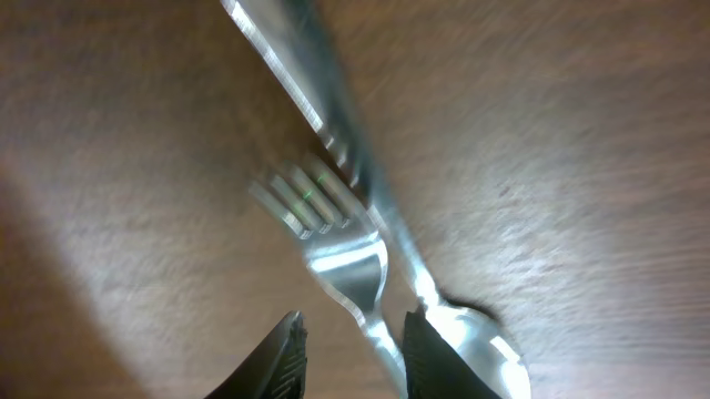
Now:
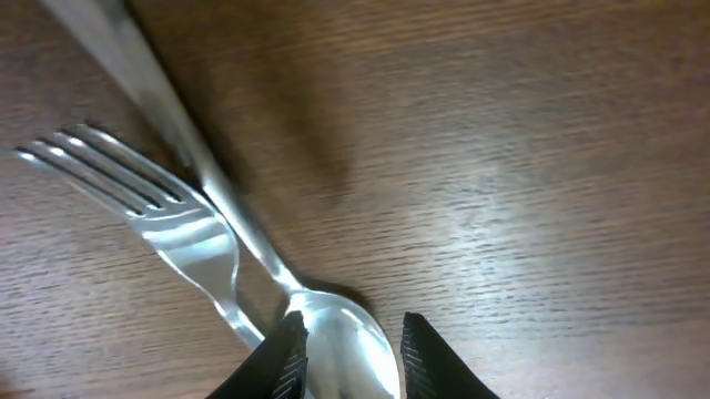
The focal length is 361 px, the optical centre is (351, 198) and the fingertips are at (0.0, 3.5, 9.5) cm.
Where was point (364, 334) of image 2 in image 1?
[497, 351]
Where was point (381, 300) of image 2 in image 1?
[512, 319]
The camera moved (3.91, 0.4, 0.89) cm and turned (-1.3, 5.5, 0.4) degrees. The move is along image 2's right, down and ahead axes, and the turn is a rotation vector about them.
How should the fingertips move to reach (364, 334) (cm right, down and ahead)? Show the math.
In image 1: (497, 351)
Lens distortion: small
Without the rotation = (497, 351) rotated by (1.3, -5.5, -0.4) degrees = (458, 336)
Parallax in x = 458 - 364 = 94 px
Pixels from centre = 458 - 351 = 107 px
Depth = (focal length · move right - pixels from centre · move ahead) / parallax = (361 · 3.91 - 107 · 0.89) / 94 = (1411.51 - 95.23) / 94 = 1316.28 / 94 = 14.0 cm
Right of the camera = (x - centre x) · depth / focal length = (364 - 351) · 14.0 / 361 = 0.5 cm
Down from the camera = (y - centre y) · depth / focal length = (334 - 198) · 14.0 / 361 = 5.3 cm
From the fingertips = (right, down, depth) - fingertips = (0.5, 5.3, 14.0) - (0.0, 3.5, 9.5) = (0.5, 1.8, 4.5) cm
Between the fingers? no
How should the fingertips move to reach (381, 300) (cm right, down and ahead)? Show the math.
In image 1: (512, 319)
Lens distortion: small
Without the rotation = (512, 319) rotated by (1.3, -5.5, -0.4) degrees = (472, 305)
Parallax in x = 472 - 381 = 91 px
Pixels from centre = 472 - 351 = 121 px
Depth = (focal length · move right - pixels from centre · move ahead) / parallax = (361 · 3.91 - 121 · 0.89) / 91 = (1411.51 - 107.69) / 91 = 1303.82 / 91 = 14.3 cm
Right of the camera = (x - centre x) · depth / focal length = (381 - 351) · 14.3 / 361 = 1.2 cm
Down from the camera = (y - centre y) · depth / focal length = (300 - 198) · 14.3 / 361 = 4.0 cm
From the fingertips = (right, down, depth) - fingertips = (1.2, 4.0, 14.3) - (0.0, 3.5, 9.5) = (1.2, 0.5, 4.8) cm
Between the fingers? no
